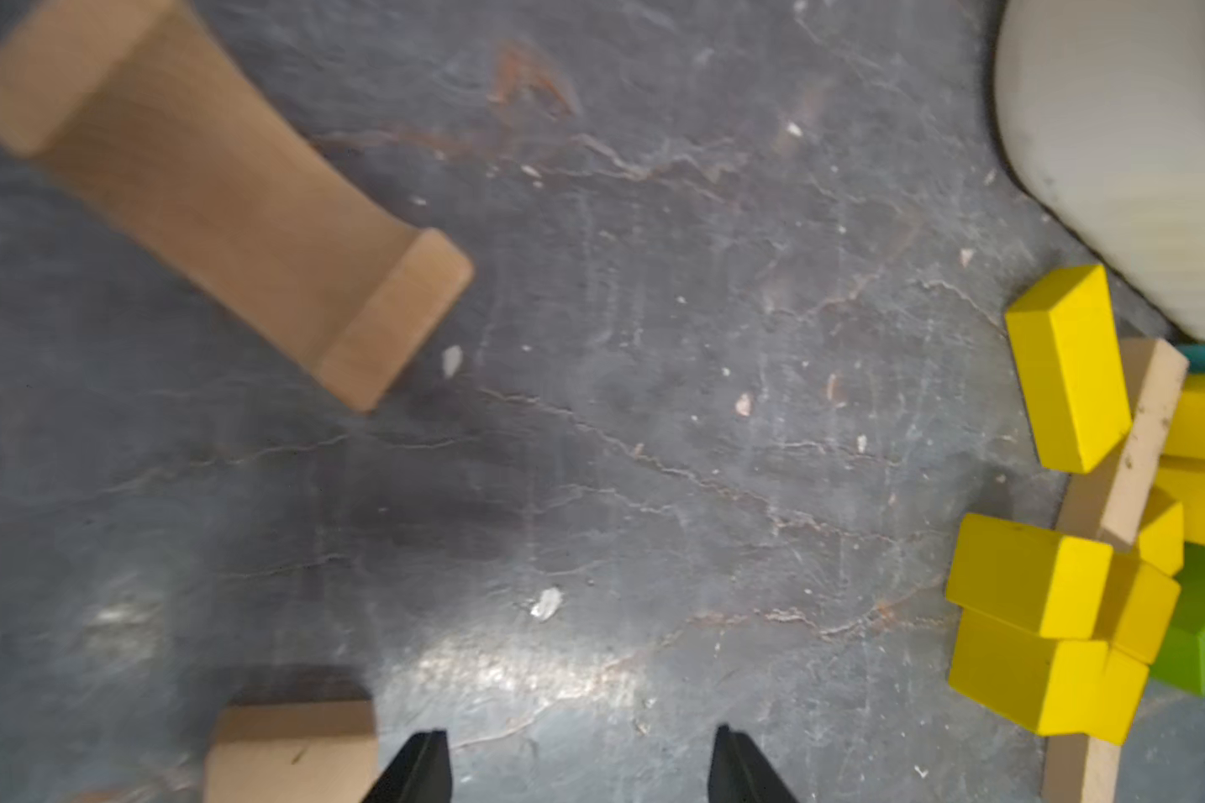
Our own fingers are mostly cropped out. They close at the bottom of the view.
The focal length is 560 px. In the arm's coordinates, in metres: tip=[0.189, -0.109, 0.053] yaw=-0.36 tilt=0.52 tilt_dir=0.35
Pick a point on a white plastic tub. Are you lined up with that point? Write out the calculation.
White plastic tub: pixel (1157, 128)
Spot straight below the gripper: (501, 650)
Error right in the picture ~ 0.154 m
Error up in the picture ~ 0.116 m
Picture right, in the arm's axes = (cos(yaw), sin(yaw)) = (cos(-0.36), sin(-0.36)) = (0.936, -0.352)
Picture up, in the arm's axes = (-sin(yaw), cos(yaw)) = (0.352, 0.936)
Move = error right * picture right + error up * picture up = 0.154 * (0.936, -0.352) + 0.116 * (0.352, 0.936) = (0.185, 0.054) m
Target = tip + move = (0.189, -0.109) + (0.185, 0.054) = (0.374, -0.055) m
Distance to move = sqrt(0.185**2 + 0.054**2) = 0.193 m
Lined up (within 0.02 m)? 0.193 >= 0.02, so no
